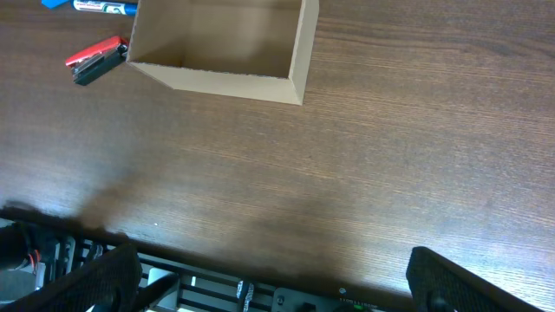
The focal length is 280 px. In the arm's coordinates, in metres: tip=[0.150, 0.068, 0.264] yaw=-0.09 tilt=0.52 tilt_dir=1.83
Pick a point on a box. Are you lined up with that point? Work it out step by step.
Box: pixel (218, 47)
Spot straight below the gripper: (316, 193)
Gap right in the picture ≈ -0.138 m
Gap up in the picture ≈ 0.206 m
Picture right, in the arm's axes = (cos(yaw), sin(yaw)) = (cos(-0.09), sin(-0.09)) = (0.996, -0.090)
Picture up, in the arm's axes = (-sin(yaw), cos(yaw)) = (0.090, 0.996)
Move = gap right × picture right + gap up × picture up = -0.138 × (0.996, -0.090) + 0.206 × (0.090, 0.996) = (-0.119, 0.218) m
Target = tip + move = (0.150, 0.068) + (-0.119, 0.218) = (0.031, 0.286) m
Distance to move = √((-0.119)² + 0.218²) = 0.248 m
Lined up (within 0.02 m)? 0.248 ≥ 0.02, so no
